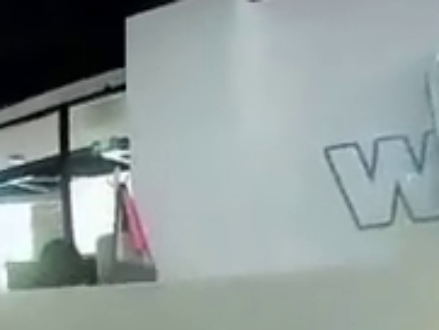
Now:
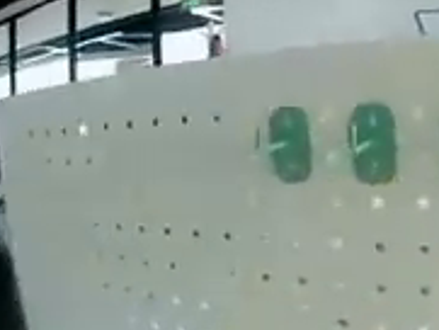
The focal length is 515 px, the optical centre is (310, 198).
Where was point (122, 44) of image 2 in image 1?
[33, 188]
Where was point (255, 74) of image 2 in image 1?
[75, 325]
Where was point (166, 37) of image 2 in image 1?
[75, 183]
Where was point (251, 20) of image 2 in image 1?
[155, 171]
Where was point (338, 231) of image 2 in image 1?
out of view
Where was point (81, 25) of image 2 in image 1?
out of view
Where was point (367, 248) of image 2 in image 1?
out of view
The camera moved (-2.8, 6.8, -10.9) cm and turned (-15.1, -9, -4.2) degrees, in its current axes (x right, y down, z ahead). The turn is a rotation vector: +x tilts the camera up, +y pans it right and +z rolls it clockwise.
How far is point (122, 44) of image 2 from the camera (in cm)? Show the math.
In image 1: (33, 188)
Lens distortion: too large to triangulate
Depth by eye: about 418.9 cm
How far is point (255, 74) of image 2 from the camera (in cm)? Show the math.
In image 1: (75, 325)
Lens distortion: too large to triangulate
Depth by eye: about 30.1 cm
